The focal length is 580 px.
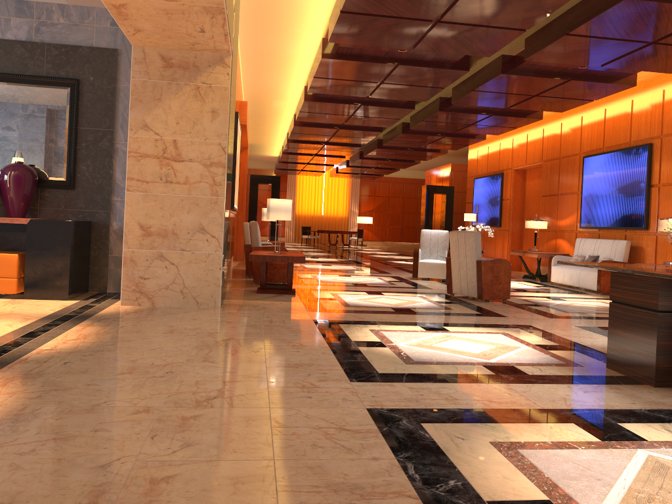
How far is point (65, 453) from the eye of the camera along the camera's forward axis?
2.28 m

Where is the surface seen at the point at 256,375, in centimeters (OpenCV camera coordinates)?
(-49, 90, 358)

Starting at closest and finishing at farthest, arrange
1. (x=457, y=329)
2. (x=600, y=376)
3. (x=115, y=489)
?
(x=115, y=489)
(x=600, y=376)
(x=457, y=329)

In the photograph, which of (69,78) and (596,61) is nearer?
(69,78)

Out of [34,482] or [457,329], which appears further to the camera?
[457,329]

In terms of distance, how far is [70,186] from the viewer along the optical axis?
23.0 ft

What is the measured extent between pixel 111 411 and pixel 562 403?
2407 millimetres

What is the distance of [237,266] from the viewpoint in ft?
39.9

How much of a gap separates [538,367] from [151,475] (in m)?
2.94

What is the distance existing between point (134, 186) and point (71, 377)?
10.2ft

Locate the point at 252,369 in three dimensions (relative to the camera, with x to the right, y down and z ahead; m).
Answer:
(-0.53, 0.90, 3.72)

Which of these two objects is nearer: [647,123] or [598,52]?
[598,52]

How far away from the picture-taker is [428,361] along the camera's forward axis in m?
4.20

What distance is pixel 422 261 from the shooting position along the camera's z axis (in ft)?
36.2

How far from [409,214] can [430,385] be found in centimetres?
2824

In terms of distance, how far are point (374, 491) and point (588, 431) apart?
1327 millimetres

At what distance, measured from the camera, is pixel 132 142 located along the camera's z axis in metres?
6.11

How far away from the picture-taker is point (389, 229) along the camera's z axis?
31368 mm

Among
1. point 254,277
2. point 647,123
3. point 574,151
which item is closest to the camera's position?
point 254,277

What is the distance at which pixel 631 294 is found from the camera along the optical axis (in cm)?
401

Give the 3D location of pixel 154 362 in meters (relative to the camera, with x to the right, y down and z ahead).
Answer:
(-1.18, 0.87, 3.78)

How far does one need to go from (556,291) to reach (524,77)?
374cm

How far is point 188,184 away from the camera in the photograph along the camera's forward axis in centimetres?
619
